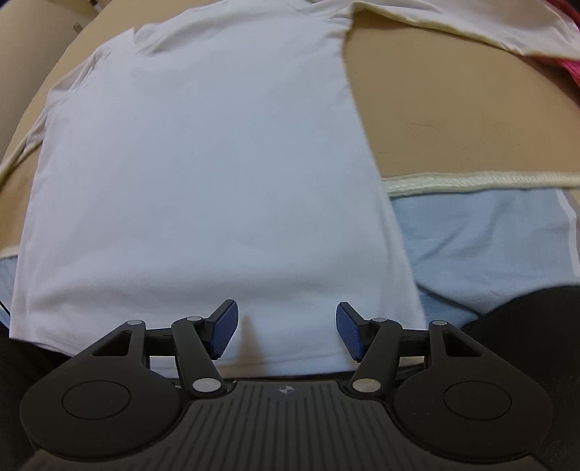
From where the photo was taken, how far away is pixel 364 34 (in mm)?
250

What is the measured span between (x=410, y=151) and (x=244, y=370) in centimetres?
21.0

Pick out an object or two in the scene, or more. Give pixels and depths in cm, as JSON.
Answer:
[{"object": "tan table", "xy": [453, 120], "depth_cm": 20.1}, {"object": "white T-shirt", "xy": [203, 174], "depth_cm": 21.6}]

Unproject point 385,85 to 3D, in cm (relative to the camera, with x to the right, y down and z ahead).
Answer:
(9.3, -15.4, 22.1)

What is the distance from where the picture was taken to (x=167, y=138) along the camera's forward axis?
23.7 centimetres

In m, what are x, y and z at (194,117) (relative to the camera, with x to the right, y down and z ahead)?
(-0.096, -0.125, 0.238)

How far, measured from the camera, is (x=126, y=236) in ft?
0.70

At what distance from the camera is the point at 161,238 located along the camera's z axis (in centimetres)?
20.6

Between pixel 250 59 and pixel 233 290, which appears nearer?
pixel 233 290

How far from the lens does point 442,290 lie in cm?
16.7

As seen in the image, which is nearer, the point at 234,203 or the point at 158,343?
the point at 158,343

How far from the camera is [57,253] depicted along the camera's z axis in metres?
0.23

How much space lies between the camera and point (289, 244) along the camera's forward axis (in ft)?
0.61

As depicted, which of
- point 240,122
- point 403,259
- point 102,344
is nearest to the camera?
point 102,344

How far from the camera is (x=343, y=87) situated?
21.6cm

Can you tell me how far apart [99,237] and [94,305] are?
6.7 cm

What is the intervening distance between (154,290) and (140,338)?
0.433 feet

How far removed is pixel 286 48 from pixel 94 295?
0.32 metres
